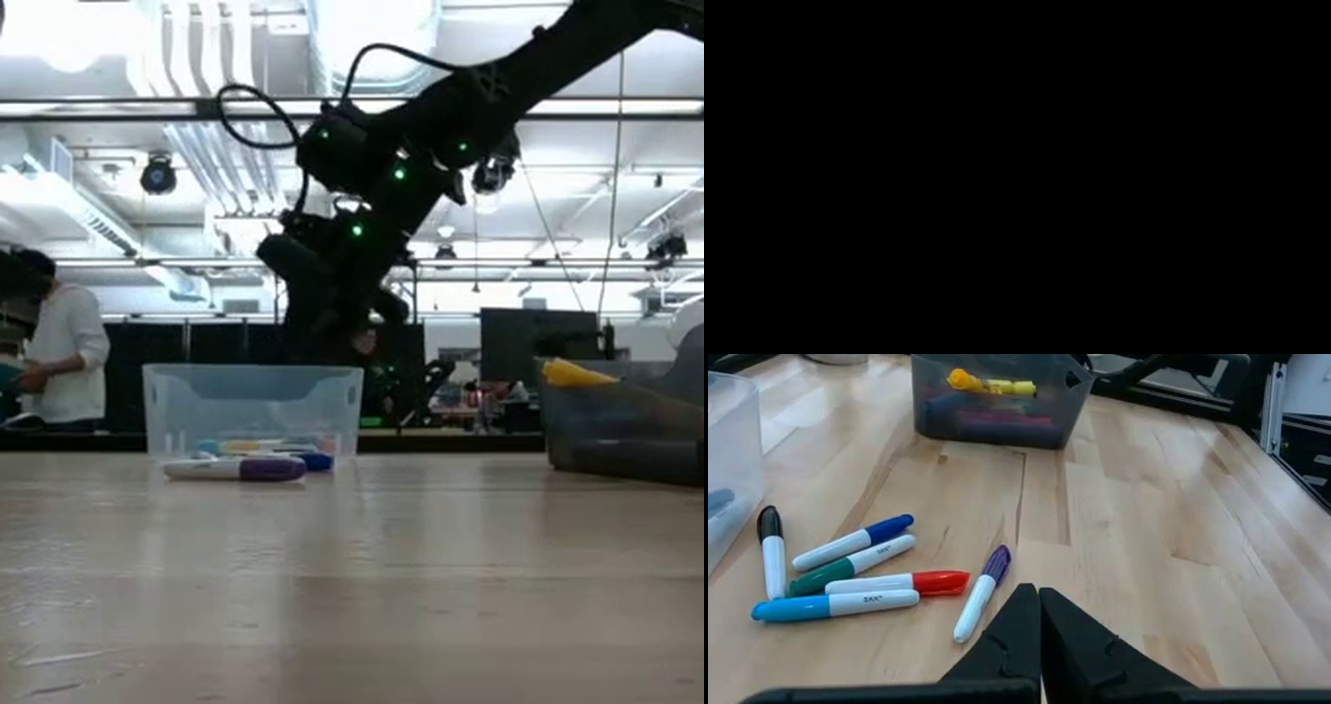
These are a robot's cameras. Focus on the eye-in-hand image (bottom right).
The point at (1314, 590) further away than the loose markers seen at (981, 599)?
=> Yes
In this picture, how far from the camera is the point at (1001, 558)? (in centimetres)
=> Approximately 31 centimetres
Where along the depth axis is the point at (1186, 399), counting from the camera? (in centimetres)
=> Approximately 75 centimetres
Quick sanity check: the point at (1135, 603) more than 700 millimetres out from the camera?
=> No
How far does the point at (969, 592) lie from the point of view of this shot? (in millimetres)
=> Approximately 285 millimetres
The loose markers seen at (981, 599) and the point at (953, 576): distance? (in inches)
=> Approximately 1 inch
